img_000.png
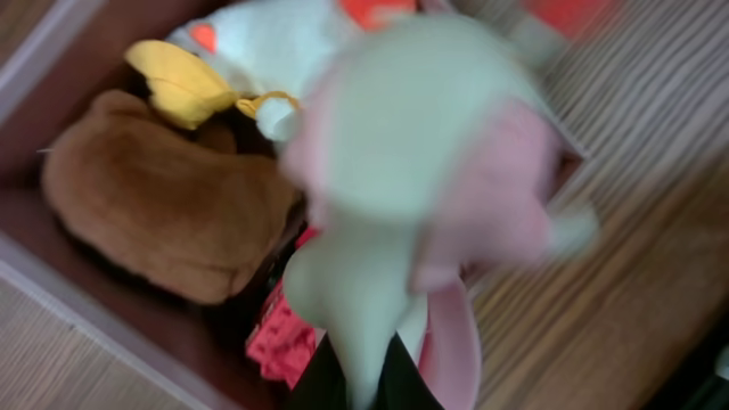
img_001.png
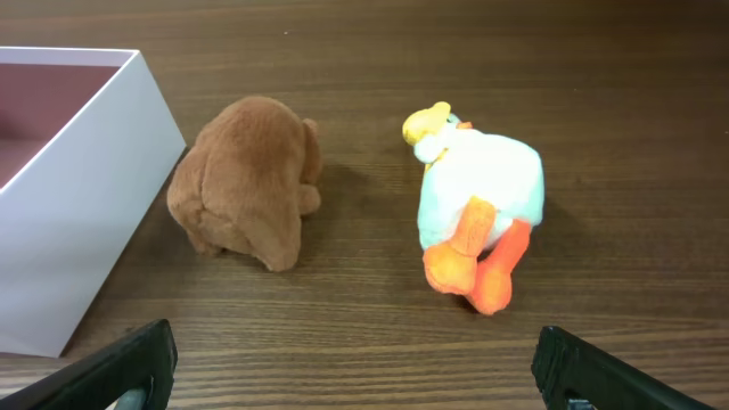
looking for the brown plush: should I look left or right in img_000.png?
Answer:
left
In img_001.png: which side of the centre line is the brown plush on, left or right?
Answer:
left
